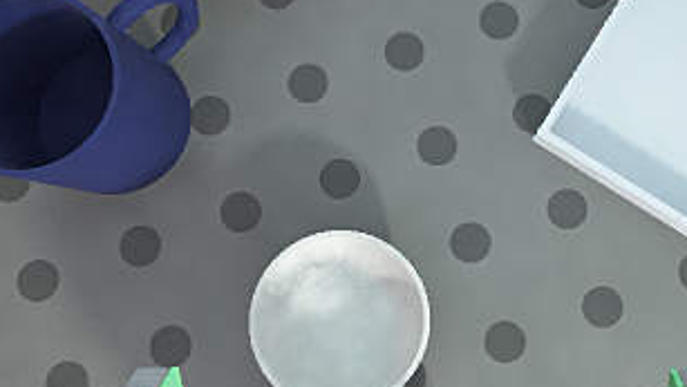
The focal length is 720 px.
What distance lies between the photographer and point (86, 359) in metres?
0.41

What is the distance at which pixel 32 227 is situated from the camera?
0.42 metres

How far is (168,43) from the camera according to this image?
396 mm

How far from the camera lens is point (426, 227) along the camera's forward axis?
395mm

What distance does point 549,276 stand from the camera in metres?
0.38

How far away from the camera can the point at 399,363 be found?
37.5 cm

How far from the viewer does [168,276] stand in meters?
0.41

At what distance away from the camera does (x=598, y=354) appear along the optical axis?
0.38m

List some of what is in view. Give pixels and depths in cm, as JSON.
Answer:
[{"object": "mug", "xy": [54, 88], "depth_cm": 42.6}, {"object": "bowl", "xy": [339, 321], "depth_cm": 39.3}]
